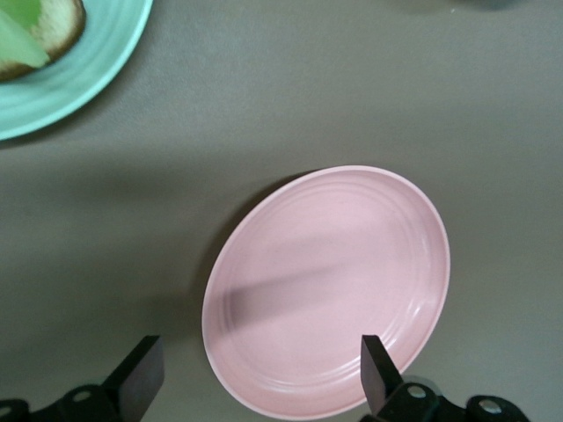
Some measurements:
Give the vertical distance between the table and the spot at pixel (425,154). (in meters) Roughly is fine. 0.00 m
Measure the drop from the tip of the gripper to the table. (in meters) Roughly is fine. 0.08 m
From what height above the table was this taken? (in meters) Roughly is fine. 0.22 m
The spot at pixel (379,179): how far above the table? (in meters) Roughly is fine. 0.02 m
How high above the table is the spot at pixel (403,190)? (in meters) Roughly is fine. 0.02 m
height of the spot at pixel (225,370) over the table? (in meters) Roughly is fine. 0.02 m
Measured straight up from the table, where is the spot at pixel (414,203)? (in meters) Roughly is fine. 0.02 m
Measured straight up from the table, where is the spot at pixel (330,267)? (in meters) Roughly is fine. 0.00 m
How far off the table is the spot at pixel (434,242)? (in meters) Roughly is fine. 0.02 m
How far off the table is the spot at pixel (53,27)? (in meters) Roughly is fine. 0.02 m
